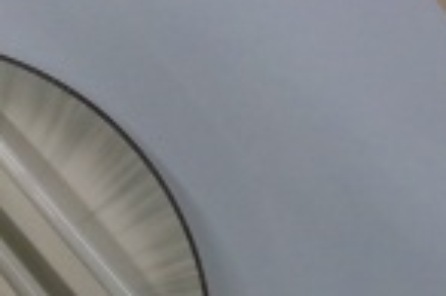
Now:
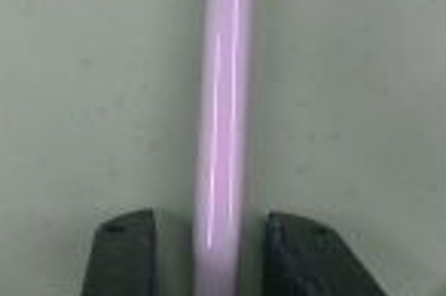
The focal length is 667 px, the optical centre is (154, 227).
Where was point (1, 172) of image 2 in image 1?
out of view
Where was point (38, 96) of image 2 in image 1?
out of view
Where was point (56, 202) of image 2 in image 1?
out of view
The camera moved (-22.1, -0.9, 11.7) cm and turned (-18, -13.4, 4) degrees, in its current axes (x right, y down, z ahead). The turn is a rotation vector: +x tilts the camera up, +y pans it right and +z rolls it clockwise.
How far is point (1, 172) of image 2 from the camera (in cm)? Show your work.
Match in image 1: out of view, so can't triangulate
Depth by eye ~ 10.7 cm
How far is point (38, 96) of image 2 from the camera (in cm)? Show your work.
Match in image 1: out of view, so can't triangulate
Depth by eye ~ 10.4 cm
